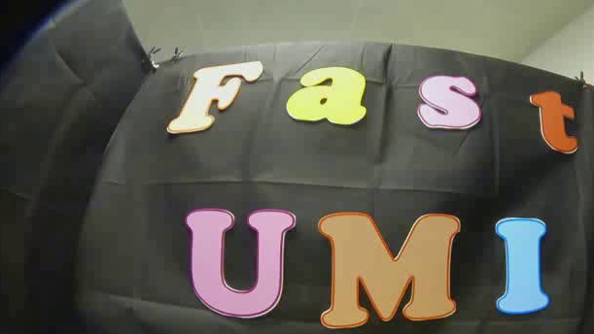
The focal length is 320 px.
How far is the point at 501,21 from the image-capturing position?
1465mm

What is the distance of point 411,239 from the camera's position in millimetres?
642

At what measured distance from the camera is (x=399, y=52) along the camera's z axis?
94.6 cm

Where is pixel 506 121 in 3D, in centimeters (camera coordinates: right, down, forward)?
(54.5, -17.4, 69.7)

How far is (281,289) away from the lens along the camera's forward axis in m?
0.669

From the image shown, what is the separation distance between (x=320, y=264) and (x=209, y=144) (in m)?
0.507

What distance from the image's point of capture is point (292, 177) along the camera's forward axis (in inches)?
31.01

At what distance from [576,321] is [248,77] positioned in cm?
123.0

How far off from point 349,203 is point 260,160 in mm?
277

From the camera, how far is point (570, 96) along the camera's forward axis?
64.8cm

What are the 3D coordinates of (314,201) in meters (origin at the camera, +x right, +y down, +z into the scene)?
(0.043, 0.094, 0.745)

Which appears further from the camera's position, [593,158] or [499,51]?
[499,51]

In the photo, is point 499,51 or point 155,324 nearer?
point 155,324

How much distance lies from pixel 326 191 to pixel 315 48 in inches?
24.39

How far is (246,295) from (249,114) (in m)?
0.566

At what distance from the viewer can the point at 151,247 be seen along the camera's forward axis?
790mm

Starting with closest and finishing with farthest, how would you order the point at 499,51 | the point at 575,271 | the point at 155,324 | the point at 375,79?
the point at 575,271 < the point at 155,324 < the point at 375,79 < the point at 499,51

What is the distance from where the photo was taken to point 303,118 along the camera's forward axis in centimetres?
87.6

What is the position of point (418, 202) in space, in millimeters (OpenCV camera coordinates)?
(287, 92, 685)

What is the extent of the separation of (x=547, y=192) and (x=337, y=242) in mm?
540

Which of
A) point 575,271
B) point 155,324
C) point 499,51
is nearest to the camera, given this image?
point 575,271

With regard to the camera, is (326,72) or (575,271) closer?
(575,271)

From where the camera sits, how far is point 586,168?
50.6 cm
